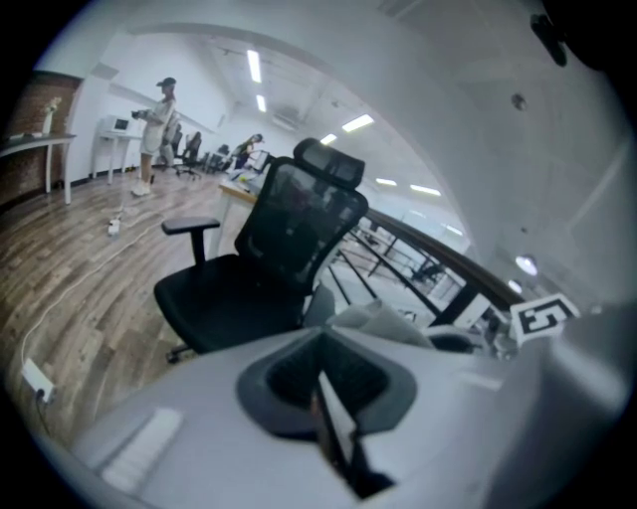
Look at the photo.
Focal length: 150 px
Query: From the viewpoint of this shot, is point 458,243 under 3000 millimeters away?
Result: Nope.
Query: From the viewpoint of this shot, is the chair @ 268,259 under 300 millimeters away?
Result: Nope.
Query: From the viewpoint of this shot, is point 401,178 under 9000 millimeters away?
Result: Yep.
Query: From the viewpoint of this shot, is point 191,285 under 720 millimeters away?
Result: Yep.
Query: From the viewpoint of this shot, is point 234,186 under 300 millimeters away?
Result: Nope.
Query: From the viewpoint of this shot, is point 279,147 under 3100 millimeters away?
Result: Nope.
